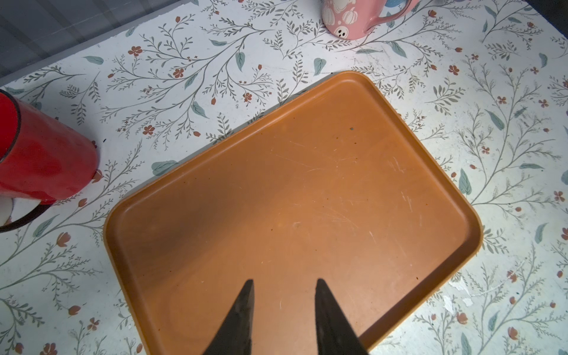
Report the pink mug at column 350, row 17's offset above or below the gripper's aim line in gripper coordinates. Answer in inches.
Shift 5.9 inches up.
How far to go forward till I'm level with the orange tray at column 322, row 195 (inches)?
6.0 inches along the approach axis.
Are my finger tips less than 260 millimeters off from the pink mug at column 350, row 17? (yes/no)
No
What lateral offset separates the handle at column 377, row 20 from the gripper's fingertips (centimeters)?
It's 13.4 centimeters right.
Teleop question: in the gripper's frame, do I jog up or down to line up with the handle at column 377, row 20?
It's up.
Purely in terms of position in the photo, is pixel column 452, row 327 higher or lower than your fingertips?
In the photo, pixel column 452, row 327 appears lower than the fingertips.
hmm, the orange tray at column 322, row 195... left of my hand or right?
Right, judging by the image.
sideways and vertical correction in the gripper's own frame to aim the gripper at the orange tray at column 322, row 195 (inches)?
It's 2.0 inches right and 1.7 inches down.
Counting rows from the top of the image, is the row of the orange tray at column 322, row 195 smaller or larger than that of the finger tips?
The row number is smaller for the orange tray at column 322, row 195.
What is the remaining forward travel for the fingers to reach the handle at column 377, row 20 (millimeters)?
About 277 millimeters.
